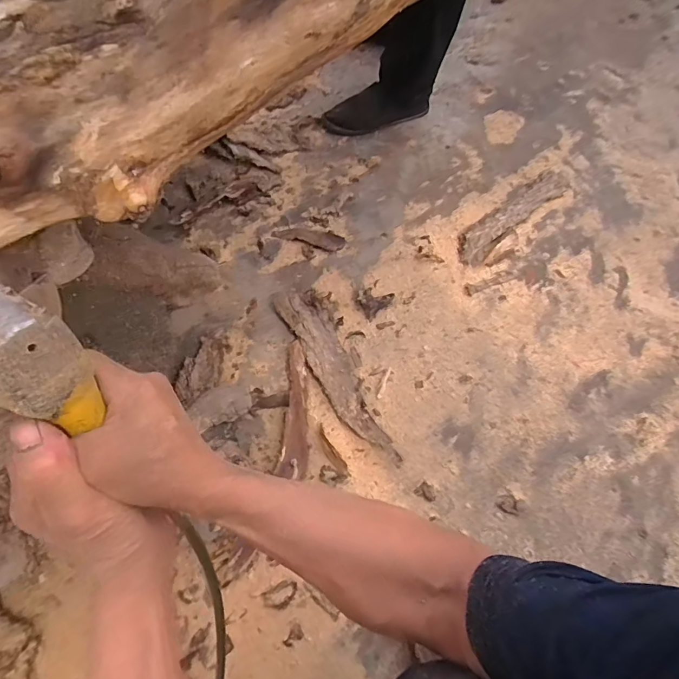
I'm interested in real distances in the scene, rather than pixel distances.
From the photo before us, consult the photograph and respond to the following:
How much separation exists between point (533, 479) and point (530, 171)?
28.18 inches

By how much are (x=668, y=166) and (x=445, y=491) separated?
0.997m

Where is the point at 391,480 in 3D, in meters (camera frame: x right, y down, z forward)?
(0.086, 0.234, 0.709)

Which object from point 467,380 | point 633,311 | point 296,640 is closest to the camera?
point 296,640

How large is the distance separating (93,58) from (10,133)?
65 mm

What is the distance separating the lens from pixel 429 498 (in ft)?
2.268

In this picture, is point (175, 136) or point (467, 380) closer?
point (175, 136)

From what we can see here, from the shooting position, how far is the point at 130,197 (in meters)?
0.279

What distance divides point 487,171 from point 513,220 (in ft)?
0.634

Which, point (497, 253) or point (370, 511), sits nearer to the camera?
point (370, 511)

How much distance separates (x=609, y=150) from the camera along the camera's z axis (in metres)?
1.096

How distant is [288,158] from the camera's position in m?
1.044

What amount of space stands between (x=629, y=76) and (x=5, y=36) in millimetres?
1523

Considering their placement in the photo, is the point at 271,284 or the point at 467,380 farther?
the point at 271,284

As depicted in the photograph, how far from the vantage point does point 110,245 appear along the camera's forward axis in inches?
21.48

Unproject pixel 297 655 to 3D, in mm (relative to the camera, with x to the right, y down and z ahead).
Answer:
(-59, 448, 602)

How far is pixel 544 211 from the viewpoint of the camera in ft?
3.186

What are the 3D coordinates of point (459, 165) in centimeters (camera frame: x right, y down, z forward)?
(29.1, -42.2, 103.0)

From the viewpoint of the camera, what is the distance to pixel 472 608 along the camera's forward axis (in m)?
0.288

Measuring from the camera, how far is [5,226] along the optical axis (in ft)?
0.898

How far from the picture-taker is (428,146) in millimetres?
1054

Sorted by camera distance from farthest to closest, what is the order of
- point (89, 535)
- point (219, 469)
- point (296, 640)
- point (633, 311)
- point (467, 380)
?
point (633, 311)
point (467, 380)
point (296, 640)
point (219, 469)
point (89, 535)

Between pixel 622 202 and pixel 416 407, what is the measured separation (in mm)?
716
